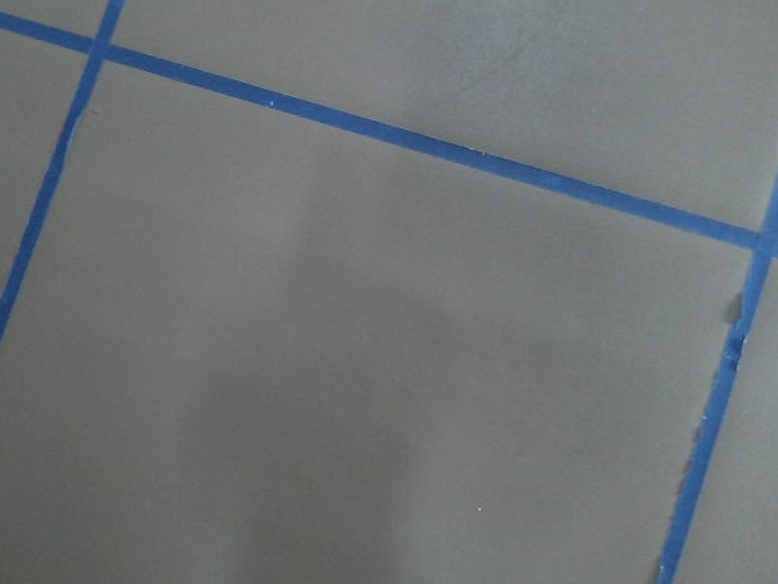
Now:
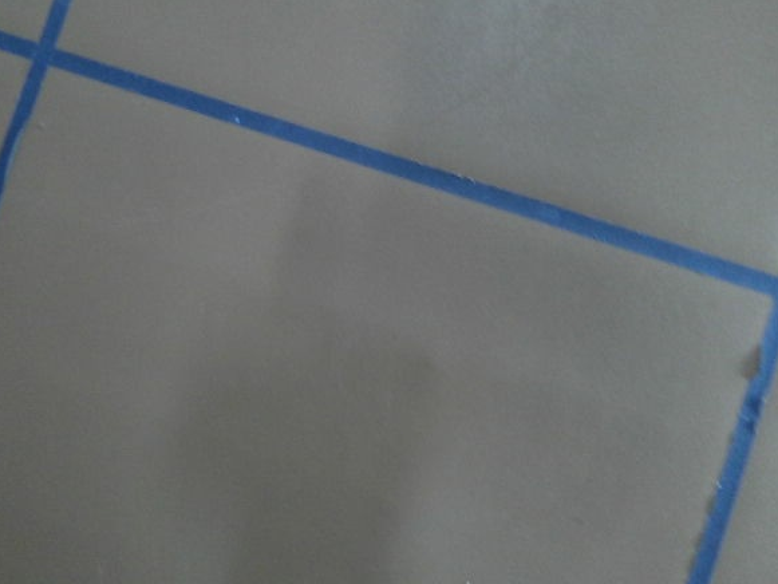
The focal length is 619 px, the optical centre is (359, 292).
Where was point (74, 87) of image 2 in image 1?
[127, 77]
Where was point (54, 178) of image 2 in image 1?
[108, 157]
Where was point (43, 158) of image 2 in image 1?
[99, 139]
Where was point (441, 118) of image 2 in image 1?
[451, 98]
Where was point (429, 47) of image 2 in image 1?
[439, 37]
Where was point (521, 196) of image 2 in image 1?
[523, 165]
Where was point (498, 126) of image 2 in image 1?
[502, 104]
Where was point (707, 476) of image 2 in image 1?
[696, 410]
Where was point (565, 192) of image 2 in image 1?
[562, 160]
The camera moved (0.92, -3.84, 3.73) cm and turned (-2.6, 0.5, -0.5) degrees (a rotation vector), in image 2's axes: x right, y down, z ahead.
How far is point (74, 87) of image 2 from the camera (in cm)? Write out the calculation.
Match in image 1: (127, 77)
Lens distortion: small
Without the rotation = (127, 77) rotated by (2.6, -0.5, 0.5) degrees = (119, 42)
Disparity in x = 119 - 74 = 45 px
Pixels from centre = 119 - 359 = -240 px
Depth = (focal length × move right - pixels from centre × move ahead) / disparity = (619 × 0.92 - (-240) × 3.73) / 45 = (569.48 - (-895.2)) / 45 = 1464.68 / 45 = 32.5 cm
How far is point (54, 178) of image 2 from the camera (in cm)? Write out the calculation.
Match in image 1: (108, 157)
Lens distortion: small
Without the rotation = (108, 157) rotated by (2.6, -0.5, 0.5) degrees = (100, 124)
Disparity in y = 124 - 178 = -54 px
Pixels from centre = 124 - 292 = -168 px
Depth = (focal length × move down - pixels from centre × move ahead) / disparity = (619 × (-3.84) - (-168) × 3.73) / (-54) = (-2376.96 - (-626.64)) / (-54) = -1750.32 / (-54) = 32.4 cm
